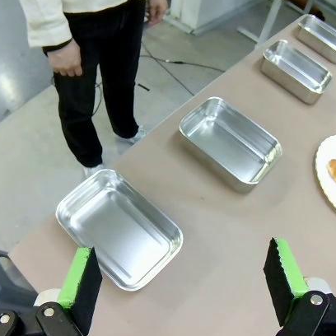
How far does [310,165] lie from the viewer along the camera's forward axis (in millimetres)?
603

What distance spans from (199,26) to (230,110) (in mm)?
1873

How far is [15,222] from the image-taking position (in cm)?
138.6

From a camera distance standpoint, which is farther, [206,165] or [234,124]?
[234,124]

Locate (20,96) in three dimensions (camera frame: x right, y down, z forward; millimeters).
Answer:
(-966, -474, 1768)

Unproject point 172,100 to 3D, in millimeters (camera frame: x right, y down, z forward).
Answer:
(30, -426, 1841)

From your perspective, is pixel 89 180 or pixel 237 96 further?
pixel 237 96

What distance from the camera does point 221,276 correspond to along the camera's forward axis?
0.47 meters

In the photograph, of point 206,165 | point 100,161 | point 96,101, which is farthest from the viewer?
point 96,101

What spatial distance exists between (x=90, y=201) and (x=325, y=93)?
0.67 m

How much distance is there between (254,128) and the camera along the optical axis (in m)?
0.57

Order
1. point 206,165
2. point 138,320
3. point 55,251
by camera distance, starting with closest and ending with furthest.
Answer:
point 138,320, point 55,251, point 206,165

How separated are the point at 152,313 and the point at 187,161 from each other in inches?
11.25

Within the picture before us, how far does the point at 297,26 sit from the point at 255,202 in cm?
67.9

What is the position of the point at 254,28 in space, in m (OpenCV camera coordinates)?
(0.764, -1.219, 2.344)

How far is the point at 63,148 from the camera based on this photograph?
161.5cm

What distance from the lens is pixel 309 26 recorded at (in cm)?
85.4

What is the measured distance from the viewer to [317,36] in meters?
0.78

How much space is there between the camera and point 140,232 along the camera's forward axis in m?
0.50

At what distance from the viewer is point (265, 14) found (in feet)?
8.20

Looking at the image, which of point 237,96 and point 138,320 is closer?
point 138,320

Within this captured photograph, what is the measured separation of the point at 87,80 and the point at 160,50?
1.21 meters

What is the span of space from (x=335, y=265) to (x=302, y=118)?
353 mm
